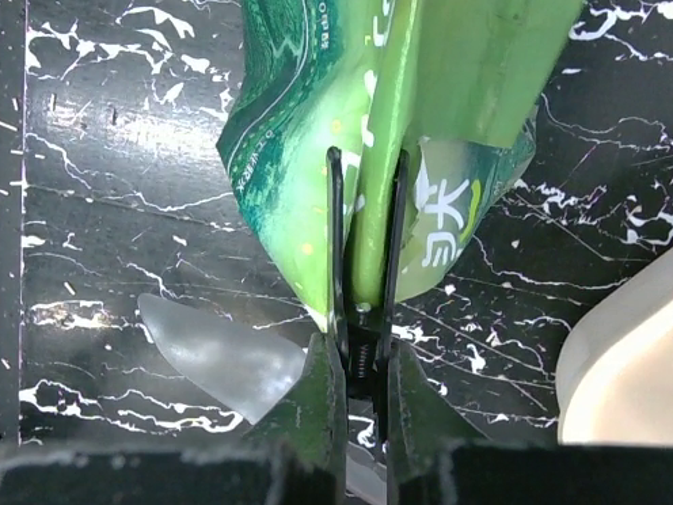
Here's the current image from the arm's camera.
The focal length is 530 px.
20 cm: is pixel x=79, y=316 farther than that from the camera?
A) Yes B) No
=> A)
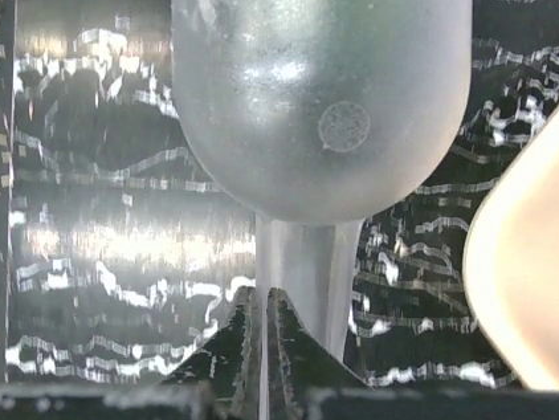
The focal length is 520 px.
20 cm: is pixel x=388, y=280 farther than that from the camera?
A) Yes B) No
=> A)
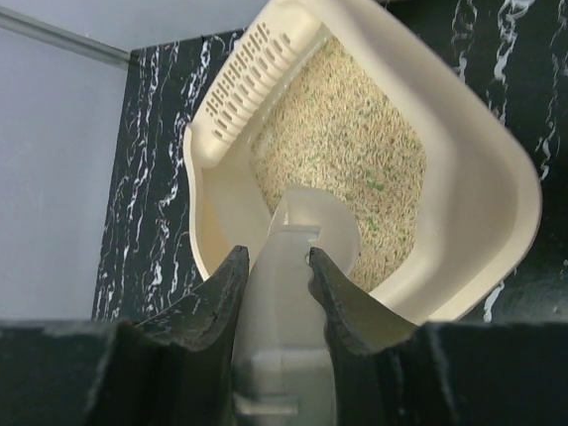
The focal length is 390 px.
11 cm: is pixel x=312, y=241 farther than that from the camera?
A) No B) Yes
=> B)
